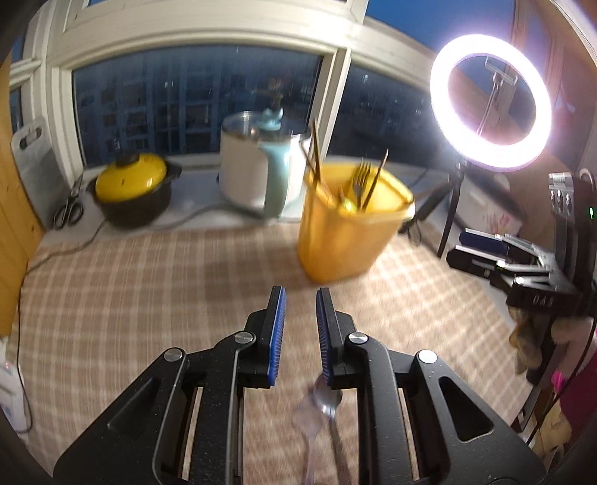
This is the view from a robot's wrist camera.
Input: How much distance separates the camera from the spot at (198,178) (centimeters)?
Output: The camera is 48.2 centimeters from the spot at (198,178).
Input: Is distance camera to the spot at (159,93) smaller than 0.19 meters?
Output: No
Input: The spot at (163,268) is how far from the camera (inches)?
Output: I'd say 11.6 inches.
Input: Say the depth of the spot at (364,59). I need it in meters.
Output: About 0.422 meters from the camera.
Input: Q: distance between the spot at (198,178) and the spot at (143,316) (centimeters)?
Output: Straight line: 34.4 centimeters.
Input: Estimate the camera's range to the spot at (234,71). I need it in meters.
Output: It's roughly 0.409 meters from the lens.
